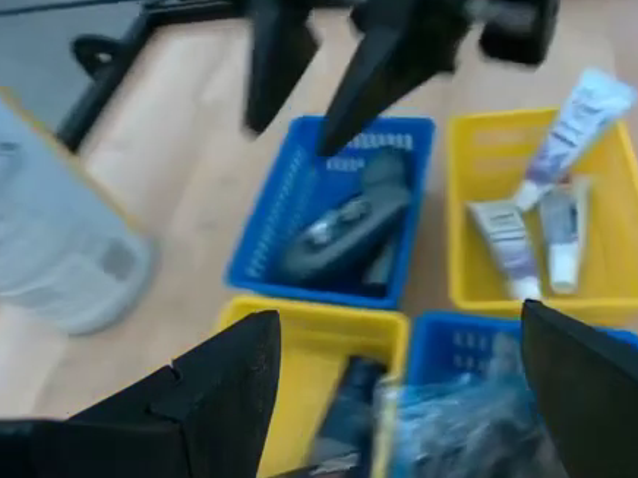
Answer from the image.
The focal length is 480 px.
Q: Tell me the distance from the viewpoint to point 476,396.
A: Somewhere near 22.2 cm.
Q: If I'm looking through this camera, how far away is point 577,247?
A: Depth: 29.0 cm.
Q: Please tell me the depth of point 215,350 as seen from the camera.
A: 8.3 cm or so.
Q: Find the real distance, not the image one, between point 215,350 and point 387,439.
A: Straight line: 16.3 cm.
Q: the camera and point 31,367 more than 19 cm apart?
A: yes
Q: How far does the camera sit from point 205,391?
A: It's roughly 6.8 cm from the lens.
